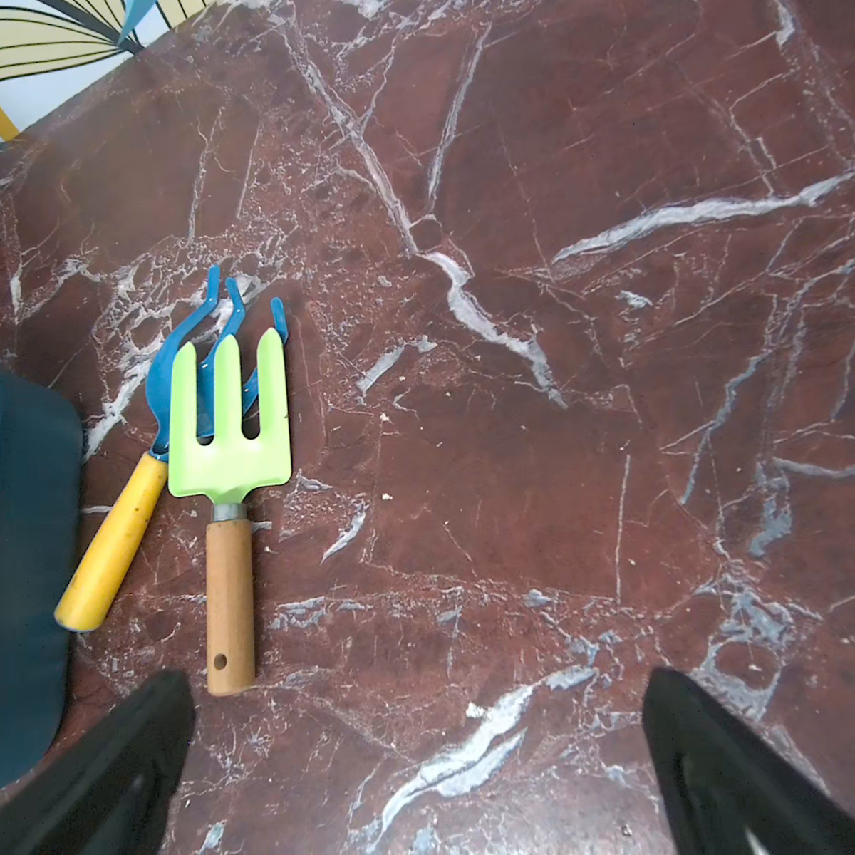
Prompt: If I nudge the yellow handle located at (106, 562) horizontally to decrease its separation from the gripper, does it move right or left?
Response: Right.

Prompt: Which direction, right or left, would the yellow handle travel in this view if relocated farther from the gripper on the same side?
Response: Left.

